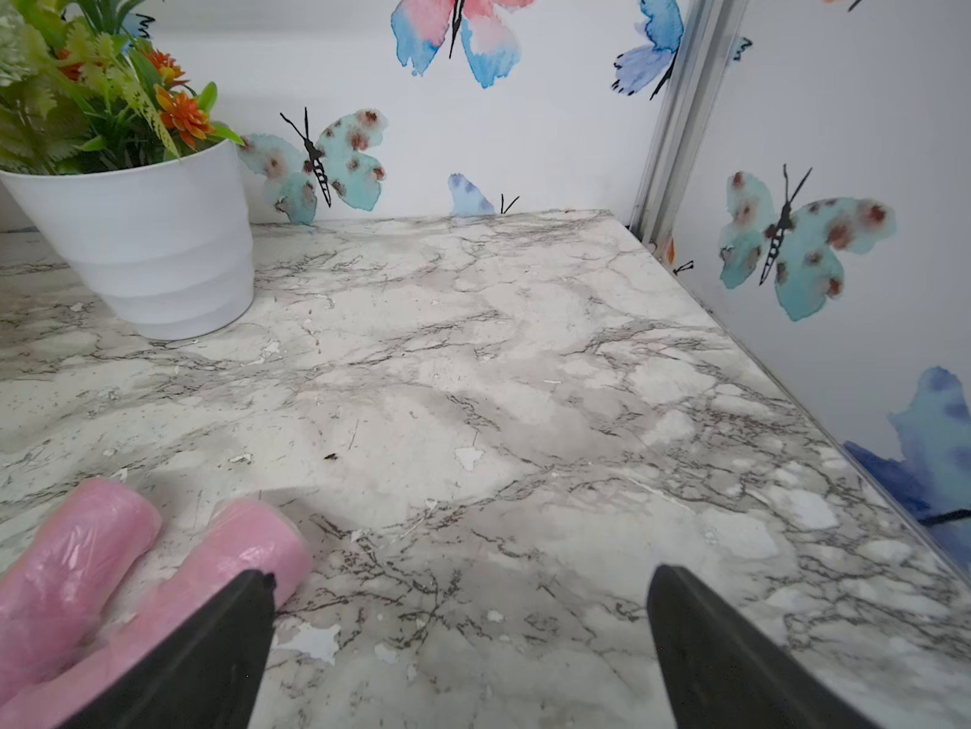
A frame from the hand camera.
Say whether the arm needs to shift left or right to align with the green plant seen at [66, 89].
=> I'd say left.
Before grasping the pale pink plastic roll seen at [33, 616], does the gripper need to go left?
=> yes
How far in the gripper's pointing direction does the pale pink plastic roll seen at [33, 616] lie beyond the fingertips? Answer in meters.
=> 0.033 m ahead.
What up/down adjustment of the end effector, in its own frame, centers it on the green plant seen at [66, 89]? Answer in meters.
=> It's 0.111 m up in the gripper's frame.
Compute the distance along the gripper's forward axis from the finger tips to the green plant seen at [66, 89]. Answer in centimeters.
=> 18.3 cm ahead.
